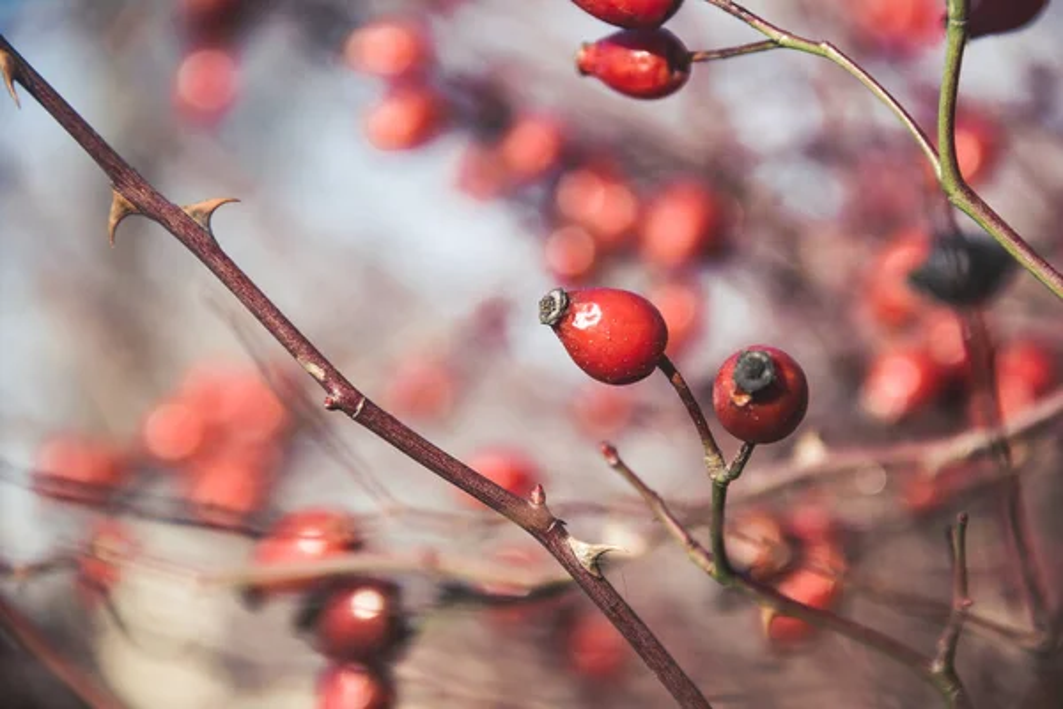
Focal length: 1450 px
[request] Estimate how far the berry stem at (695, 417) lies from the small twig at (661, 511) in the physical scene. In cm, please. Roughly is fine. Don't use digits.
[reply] Two centimetres.
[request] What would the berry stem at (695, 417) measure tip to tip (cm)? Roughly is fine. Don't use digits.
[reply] Two centimetres.
